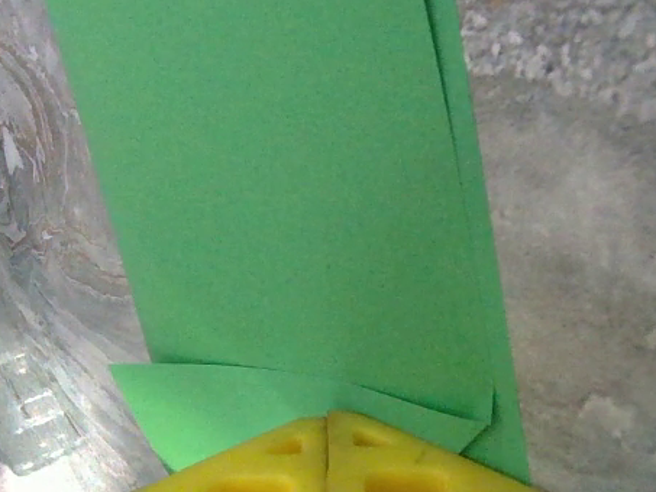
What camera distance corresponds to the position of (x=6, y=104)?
0.196m

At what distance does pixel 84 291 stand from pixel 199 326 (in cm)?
7.5

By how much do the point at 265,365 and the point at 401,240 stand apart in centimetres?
4.6

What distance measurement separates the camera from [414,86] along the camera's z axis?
0.067 meters

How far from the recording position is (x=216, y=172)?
0.341ft

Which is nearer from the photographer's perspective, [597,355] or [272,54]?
[597,355]

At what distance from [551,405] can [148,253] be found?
99 millimetres

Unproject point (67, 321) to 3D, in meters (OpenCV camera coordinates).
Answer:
(-0.095, 0.028, 0.204)

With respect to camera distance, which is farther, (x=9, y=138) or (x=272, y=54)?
(x=9, y=138)

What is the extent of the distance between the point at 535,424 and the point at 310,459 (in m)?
0.029

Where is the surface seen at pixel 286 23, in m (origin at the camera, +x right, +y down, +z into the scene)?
(-0.006, -0.032, 0.081)

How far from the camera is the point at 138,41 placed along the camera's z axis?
0.114 m

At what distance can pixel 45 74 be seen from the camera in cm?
15.9

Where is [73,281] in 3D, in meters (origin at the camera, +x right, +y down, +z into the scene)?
(-0.085, 0.012, 0.187)

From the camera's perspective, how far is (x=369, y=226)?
0.259ft

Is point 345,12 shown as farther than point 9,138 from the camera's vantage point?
No

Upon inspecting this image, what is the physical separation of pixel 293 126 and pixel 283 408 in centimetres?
5.3

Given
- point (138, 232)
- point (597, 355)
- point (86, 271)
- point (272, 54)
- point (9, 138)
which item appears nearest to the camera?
point (597, 355)

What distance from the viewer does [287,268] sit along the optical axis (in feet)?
0.312

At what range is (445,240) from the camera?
0.230ft

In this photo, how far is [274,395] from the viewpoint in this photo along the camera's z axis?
0.354 feet

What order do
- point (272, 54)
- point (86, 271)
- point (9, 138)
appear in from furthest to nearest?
1. point (9, 138)
2. point (86, 271)
3. point (272, 54)

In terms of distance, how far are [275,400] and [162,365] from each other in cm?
4.6
